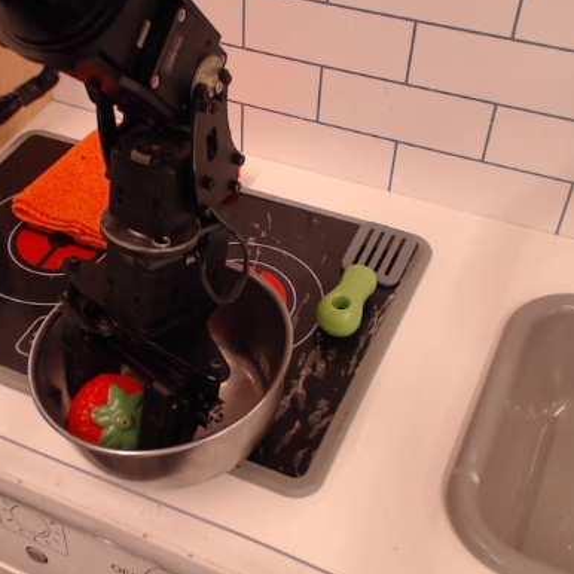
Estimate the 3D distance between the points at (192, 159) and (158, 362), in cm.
10.1
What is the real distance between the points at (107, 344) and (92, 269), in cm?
3.4
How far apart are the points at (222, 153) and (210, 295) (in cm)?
7.2
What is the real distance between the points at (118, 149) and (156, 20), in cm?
6.4
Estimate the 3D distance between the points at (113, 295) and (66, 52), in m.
0.148
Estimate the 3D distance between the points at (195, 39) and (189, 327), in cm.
12.9
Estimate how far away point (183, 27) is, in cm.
28.7
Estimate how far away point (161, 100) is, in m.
0.294
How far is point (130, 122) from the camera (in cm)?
35.7
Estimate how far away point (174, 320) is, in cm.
38.4
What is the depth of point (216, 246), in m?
0.378
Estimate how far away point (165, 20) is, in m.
0.283
